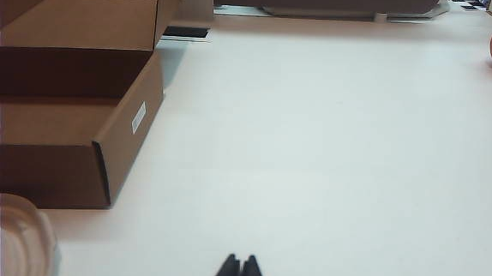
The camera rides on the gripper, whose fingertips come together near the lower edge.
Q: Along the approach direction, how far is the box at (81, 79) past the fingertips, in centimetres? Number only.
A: 34.1
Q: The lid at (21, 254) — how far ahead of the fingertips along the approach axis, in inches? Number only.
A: 4.5
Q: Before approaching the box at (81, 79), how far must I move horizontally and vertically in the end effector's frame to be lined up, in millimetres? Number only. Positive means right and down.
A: (-225, 114)
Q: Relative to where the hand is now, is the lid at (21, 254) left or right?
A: left
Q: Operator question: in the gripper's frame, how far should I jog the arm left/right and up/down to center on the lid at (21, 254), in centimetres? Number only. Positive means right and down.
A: (-16.9, 13.5)
